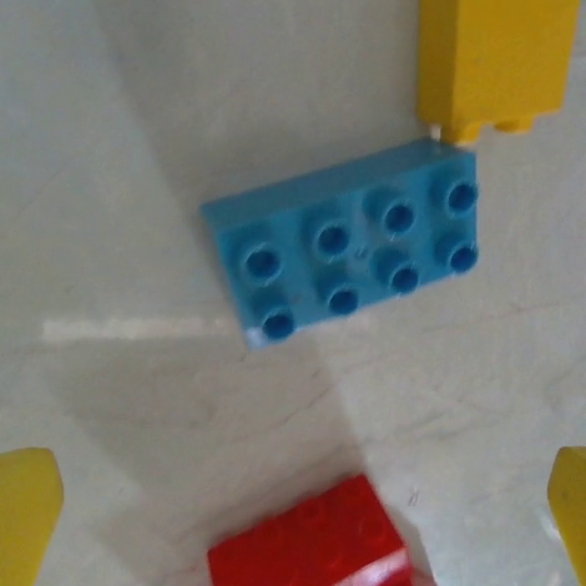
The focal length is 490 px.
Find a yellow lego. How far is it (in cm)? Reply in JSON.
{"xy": [493, 56], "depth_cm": 10.7}
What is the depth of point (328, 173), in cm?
11.9
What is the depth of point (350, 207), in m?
0.11
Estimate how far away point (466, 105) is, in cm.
11.1
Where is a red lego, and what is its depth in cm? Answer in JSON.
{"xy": [316, 542], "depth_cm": 16.1}
